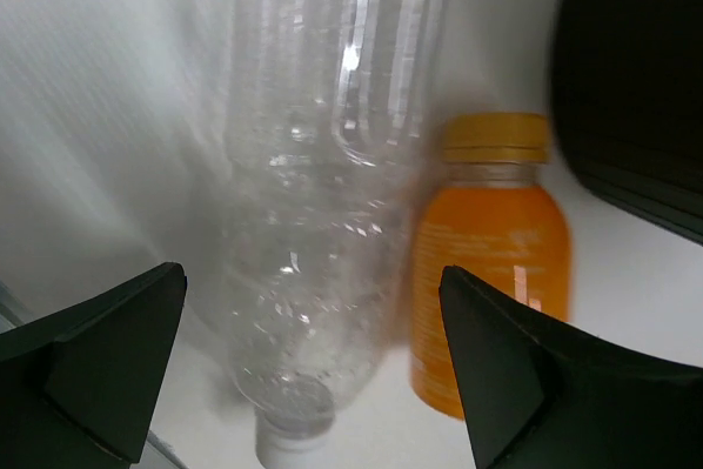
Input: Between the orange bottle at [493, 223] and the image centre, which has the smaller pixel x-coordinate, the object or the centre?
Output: The centre
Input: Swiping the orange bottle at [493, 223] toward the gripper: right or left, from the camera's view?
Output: Left
